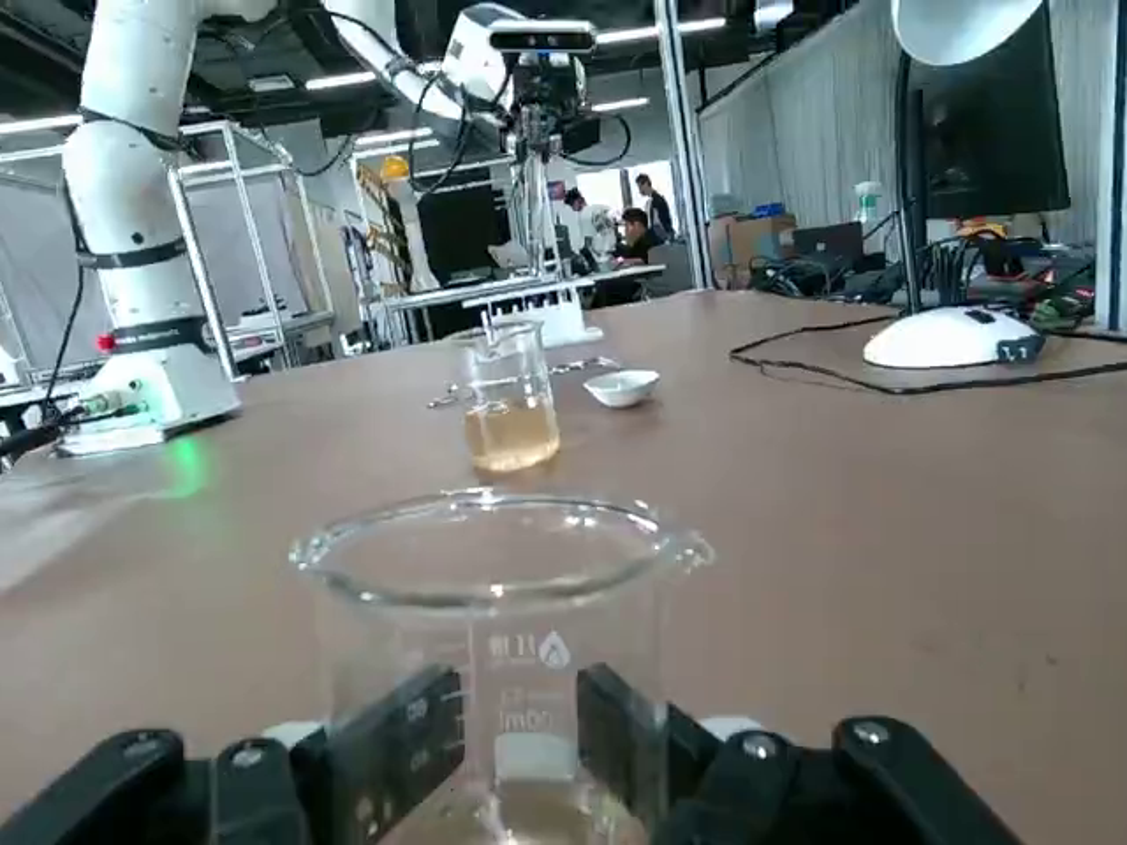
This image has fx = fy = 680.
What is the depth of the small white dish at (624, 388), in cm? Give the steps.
True size ≈ 6.3 cm
Opposite edges: (585, 389), (654, 389)
Apparent size = 654 - 585 = 69 px
Depth = focal length · true size / apparent size = 680 · 6.3 / 69 = 62.1 cm
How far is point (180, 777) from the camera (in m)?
0.097
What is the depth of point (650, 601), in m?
0.107
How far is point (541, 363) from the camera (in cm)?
51.6
